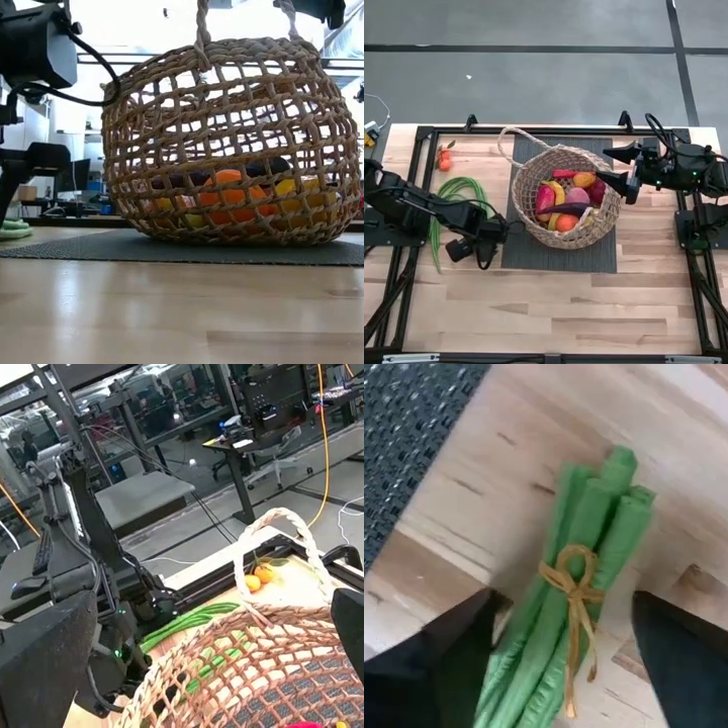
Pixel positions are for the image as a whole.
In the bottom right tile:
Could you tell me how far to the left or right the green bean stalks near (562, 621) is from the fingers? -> About 0.3 cm left.
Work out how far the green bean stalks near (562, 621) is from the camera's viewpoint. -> Maybe 10.1 cm.
